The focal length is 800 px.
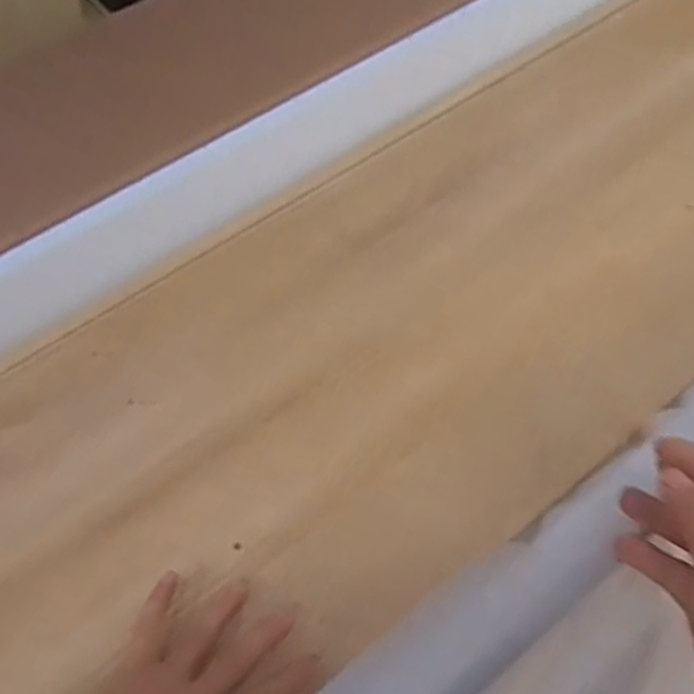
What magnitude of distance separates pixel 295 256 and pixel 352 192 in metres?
0.097

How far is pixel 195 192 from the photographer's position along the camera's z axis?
2.416 feet

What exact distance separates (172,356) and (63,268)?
12.5 cm

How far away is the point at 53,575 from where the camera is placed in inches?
22.82

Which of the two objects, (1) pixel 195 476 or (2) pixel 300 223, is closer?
(1) pixel 195 476

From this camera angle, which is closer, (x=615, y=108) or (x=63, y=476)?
(x=63, y=476)

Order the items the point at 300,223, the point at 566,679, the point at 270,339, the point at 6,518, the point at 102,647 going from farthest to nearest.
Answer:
the point at 300,223 > the point at 270,339 > the point at 6,518 > the point at 102,647 > the point at 566,679

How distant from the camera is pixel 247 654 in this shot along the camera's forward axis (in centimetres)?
51.4

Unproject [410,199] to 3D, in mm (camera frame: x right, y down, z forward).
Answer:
(62, -142, 754)

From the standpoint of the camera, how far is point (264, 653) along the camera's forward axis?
1.703 feet

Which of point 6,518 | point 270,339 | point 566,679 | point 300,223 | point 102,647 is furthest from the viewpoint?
point 300,223

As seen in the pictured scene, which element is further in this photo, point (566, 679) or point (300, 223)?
point (300, 223)

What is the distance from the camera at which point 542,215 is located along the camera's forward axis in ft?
2.394

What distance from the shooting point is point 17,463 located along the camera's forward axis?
0.631 meters

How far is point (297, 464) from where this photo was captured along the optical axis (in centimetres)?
60.1

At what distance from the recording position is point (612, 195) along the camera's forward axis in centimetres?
73.3

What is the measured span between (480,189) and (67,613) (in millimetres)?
500

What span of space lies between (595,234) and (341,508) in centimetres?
34.0

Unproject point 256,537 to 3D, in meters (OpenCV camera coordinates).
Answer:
(-0.063, 0.133, 0.575)

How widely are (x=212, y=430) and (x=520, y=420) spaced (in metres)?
0.237

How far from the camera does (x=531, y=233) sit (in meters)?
0.718

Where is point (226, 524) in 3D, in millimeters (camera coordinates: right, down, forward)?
(-85, 125, 581)

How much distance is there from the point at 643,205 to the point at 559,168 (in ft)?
0.288
